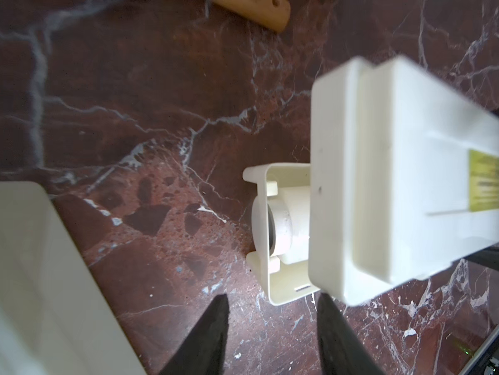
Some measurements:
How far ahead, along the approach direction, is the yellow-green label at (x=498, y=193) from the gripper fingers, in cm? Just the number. 4.4
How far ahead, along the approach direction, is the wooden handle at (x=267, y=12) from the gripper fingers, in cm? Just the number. 15.4
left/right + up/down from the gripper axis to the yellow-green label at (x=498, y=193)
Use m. right by 0.131, up by 0.030
